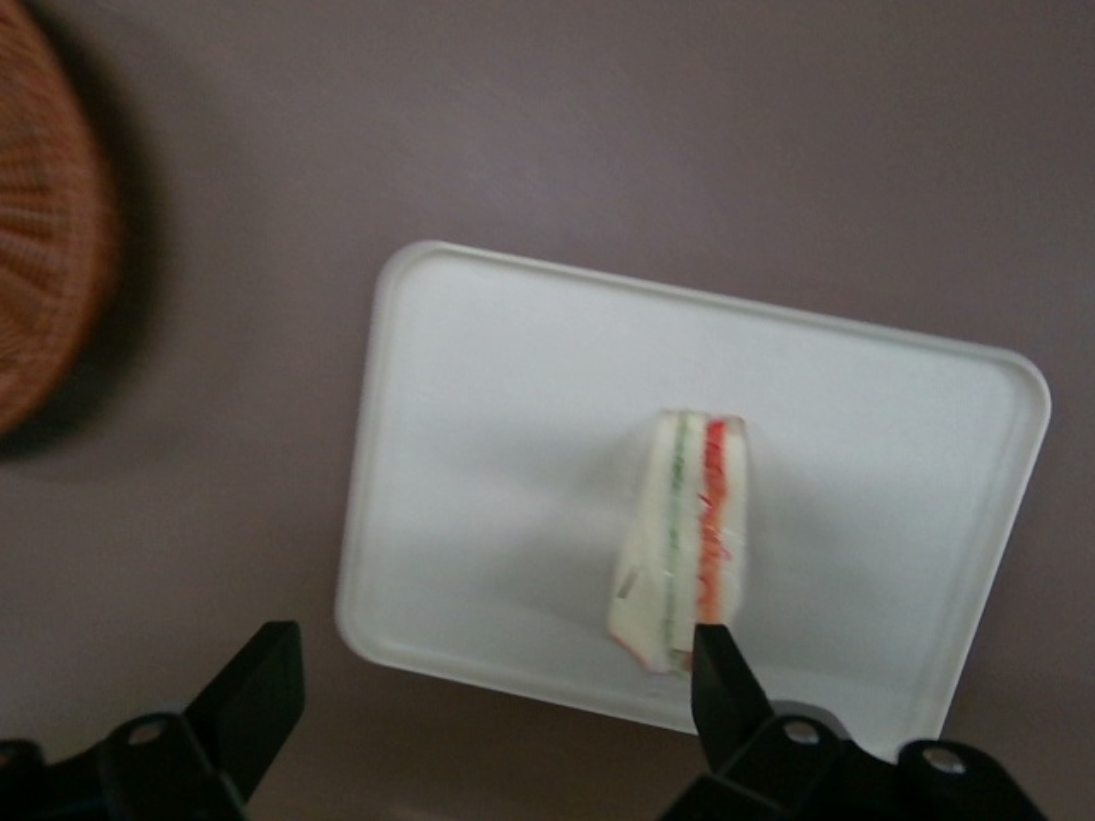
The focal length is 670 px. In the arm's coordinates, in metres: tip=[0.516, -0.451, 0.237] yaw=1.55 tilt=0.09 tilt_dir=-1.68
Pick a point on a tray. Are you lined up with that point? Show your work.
Tray: at (479, 394)
Going straight down, the gripper lands at: (566, 446)
Gap right in the image ≈ -0.051 m
Gap up in the image ≈ 0.031 m
Image right, in the arm's axes = (cos(yaw), sin(yaw)) = (cos(1.55), sin(1.55)) = (0.021, 1.000)
Image up, in the arm's axes = (-sin(yaw), cos(yaw)) = (-1.000, 0.021)
Move = gap right * image right + gap up * image up = -0.051 * (0.021, 1.000) + 0.031 * (-1.000, 0.021) = (-0.032, -0.050) m
Goal = tip + move = (0.516, -0.451) + (-0.032, -0.050) = (0.484, -0.501) m
Distance to move = sqrt((-0.032)^2 + (-0.050)^2) = 0.059 m
Lined up (within 0.02 m)? 0.059 >= 0.02, so no
